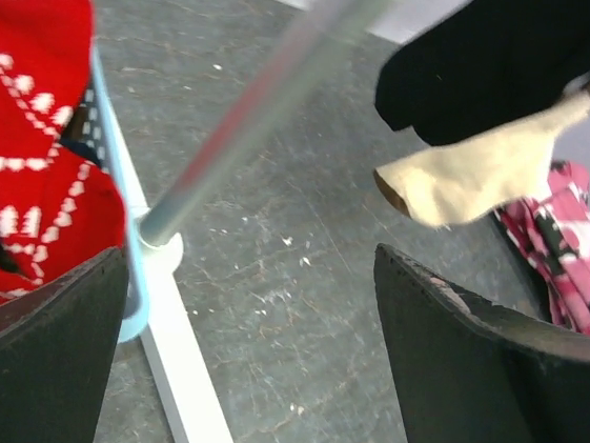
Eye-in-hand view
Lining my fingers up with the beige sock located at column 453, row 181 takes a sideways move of 15.9 centimetres right.
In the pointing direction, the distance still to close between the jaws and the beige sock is 15.6 centimetres.
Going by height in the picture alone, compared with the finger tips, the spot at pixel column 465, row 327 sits lower.
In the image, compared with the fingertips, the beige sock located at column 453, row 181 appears higher.
